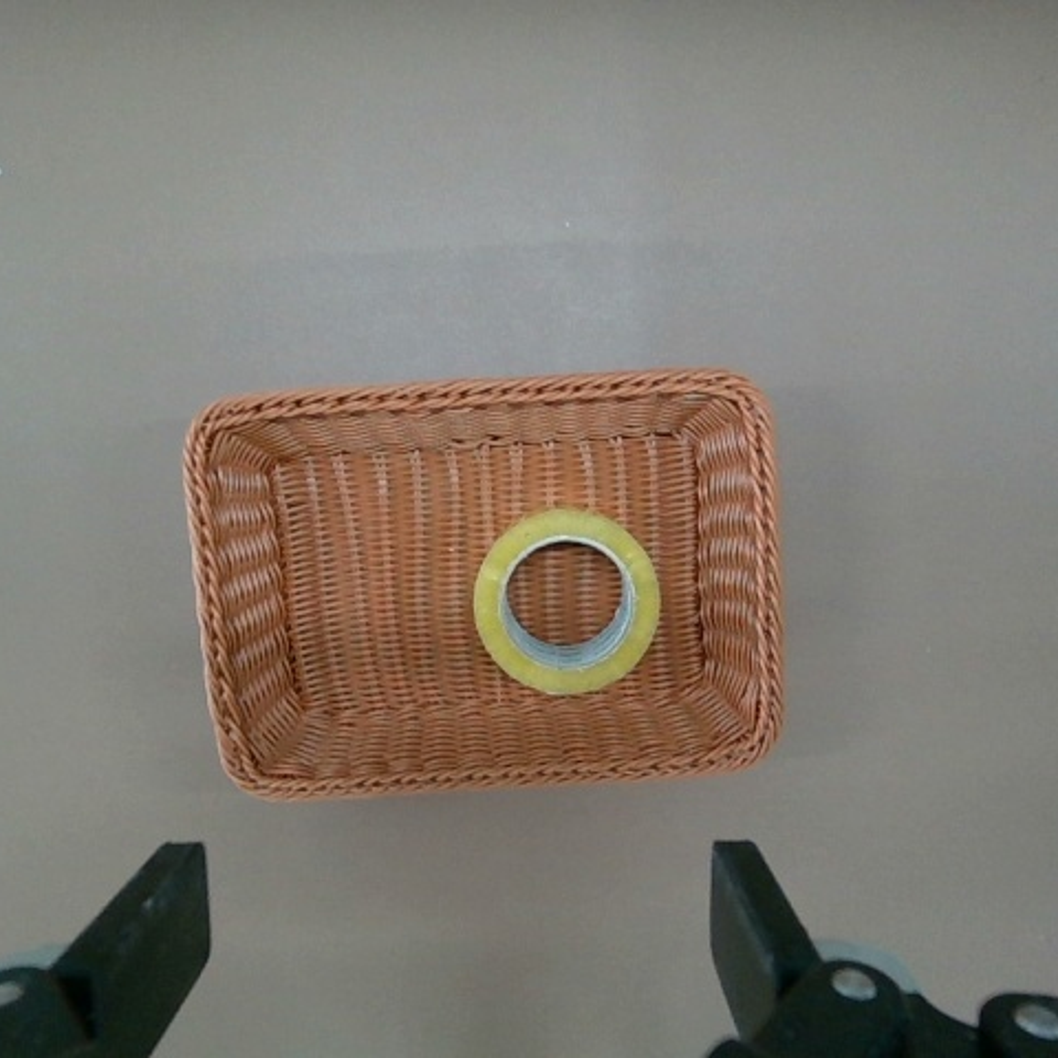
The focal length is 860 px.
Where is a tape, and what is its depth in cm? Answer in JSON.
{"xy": [545, 666], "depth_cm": 50.9}
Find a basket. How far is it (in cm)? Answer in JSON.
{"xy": [349, 508], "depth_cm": 54.8}
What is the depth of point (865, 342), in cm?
54.7
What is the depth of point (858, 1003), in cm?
10.0
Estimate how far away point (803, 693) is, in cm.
57.5
